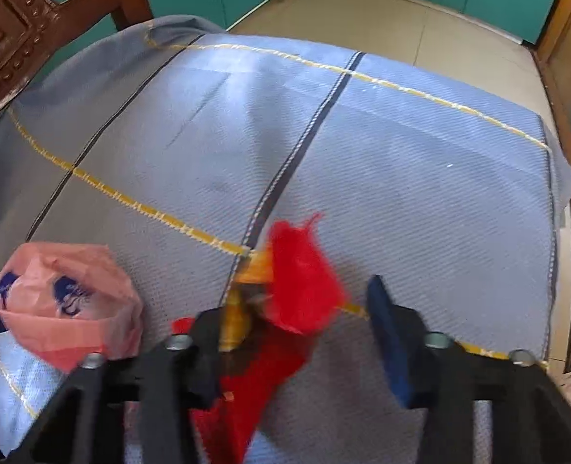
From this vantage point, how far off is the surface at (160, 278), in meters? 0.144 m.
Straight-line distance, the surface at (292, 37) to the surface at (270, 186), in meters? 1.038 m.
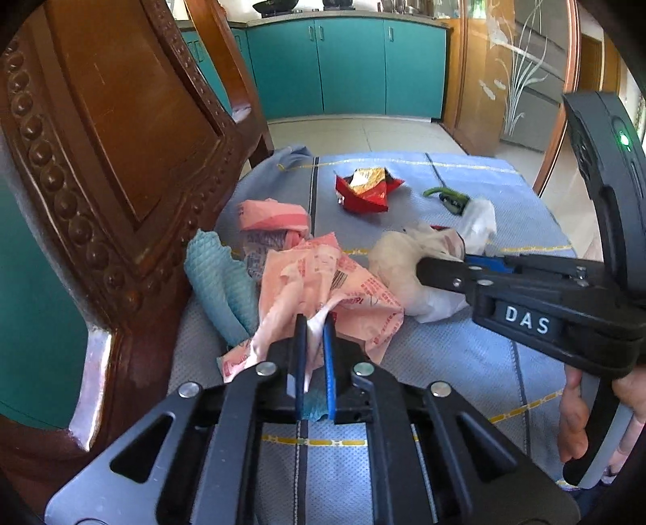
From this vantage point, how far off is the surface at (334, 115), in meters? 1.493 m.
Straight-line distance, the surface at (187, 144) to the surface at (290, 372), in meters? 0.164 m.
